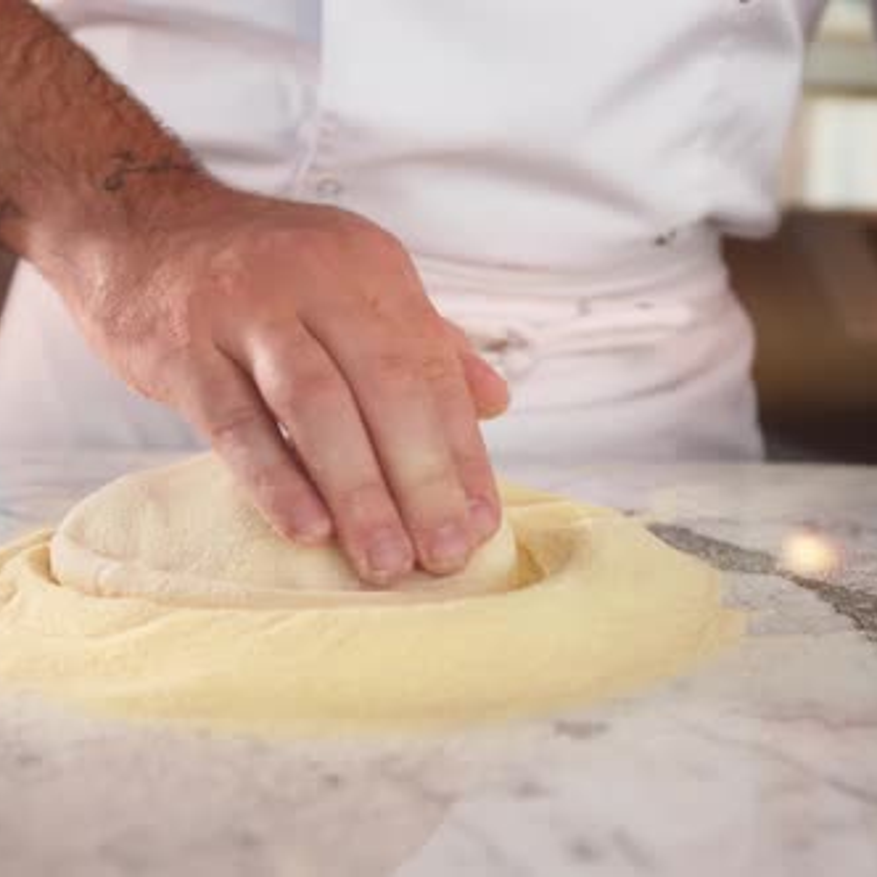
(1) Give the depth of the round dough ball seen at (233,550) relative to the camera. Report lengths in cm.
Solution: ~86.5 centimeters
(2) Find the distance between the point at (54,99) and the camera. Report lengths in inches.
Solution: ~41.8 inches
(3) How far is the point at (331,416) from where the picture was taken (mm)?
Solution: ~854 millimeters
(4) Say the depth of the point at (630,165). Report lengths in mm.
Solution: ~1186 millimeters
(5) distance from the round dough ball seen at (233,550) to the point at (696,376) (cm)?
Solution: ~47.4 centimeters
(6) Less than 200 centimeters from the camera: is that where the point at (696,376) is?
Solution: Yes
